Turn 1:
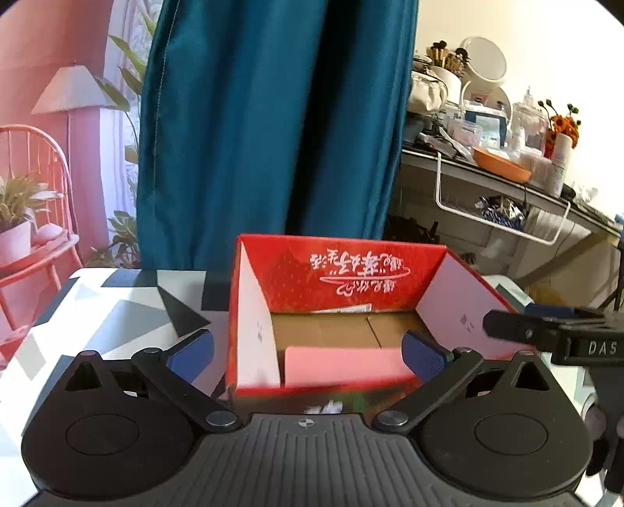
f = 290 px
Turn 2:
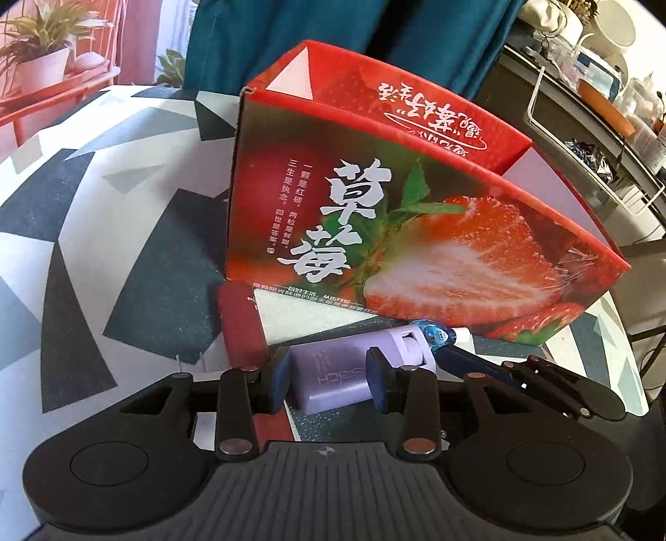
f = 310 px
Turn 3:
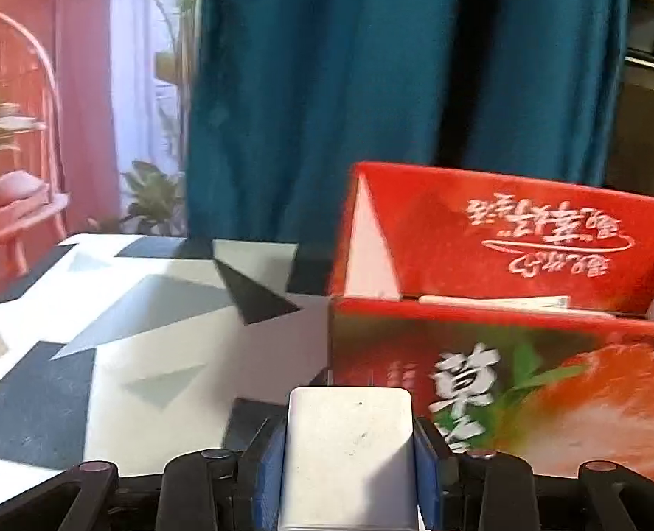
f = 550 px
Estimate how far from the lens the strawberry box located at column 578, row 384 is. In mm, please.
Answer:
230
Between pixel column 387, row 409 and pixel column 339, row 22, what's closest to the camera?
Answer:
pixel column 387, row 409
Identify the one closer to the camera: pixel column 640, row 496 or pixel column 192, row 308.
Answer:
pixel column 640, row 496
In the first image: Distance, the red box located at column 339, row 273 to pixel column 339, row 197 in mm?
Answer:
157
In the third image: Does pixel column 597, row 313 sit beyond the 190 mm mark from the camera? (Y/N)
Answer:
Y.
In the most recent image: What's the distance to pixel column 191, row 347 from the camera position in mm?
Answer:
411
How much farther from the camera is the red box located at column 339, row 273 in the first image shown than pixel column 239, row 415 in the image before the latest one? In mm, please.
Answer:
318
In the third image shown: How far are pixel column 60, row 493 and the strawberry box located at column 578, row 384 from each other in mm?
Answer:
219
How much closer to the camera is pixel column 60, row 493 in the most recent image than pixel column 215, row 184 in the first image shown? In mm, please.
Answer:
328
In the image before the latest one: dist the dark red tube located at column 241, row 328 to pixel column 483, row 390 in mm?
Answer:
134
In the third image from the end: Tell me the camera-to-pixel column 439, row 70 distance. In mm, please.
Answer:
707
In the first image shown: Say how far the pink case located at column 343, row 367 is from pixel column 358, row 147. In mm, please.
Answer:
333
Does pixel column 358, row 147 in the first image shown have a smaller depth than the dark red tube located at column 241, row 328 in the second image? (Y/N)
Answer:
N.
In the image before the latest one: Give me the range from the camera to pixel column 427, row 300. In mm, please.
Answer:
203
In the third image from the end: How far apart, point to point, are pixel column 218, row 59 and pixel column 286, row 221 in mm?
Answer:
287
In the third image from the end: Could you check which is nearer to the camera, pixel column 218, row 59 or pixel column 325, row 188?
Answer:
pixel column 218, row 59
